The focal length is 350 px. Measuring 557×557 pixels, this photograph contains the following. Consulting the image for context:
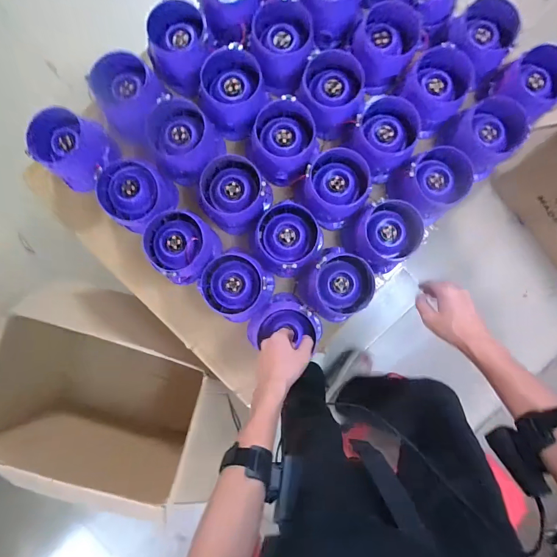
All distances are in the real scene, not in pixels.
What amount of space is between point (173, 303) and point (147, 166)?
0.282m

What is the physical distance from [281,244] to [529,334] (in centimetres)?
110.5

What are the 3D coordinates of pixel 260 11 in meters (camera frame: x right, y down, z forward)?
(-0.035, -0.515, 0.675)

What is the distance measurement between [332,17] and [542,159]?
799mm

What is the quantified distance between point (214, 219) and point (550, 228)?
1.142 metres

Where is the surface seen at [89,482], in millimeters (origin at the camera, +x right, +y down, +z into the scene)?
(-728, 787, 1346)

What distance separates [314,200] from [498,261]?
0.955 m

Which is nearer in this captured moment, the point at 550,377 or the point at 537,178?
the point at 537,178

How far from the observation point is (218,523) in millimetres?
354

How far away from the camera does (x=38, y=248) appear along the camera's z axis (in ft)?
4.211

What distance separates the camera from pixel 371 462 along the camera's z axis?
466mm

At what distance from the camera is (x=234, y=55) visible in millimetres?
663

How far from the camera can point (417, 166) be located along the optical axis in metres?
0.681

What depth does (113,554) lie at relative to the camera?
4.803ft

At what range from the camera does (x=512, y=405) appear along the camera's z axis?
383 mm

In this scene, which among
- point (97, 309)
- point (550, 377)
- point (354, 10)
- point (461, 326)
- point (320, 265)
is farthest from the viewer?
point (550, 377)

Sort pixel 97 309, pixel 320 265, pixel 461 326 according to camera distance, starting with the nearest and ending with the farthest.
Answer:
pixel 461 326
pixel 320 265
pixel 97 309

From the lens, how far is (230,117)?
69.9 cm

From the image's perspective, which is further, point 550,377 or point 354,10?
point 550,377

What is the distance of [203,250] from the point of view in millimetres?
677

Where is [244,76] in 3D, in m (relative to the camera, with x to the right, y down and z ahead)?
(-0.065, -0.391, 0.676)

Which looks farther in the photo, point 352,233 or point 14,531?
point 14,531

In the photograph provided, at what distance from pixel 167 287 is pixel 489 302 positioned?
1.182 meters
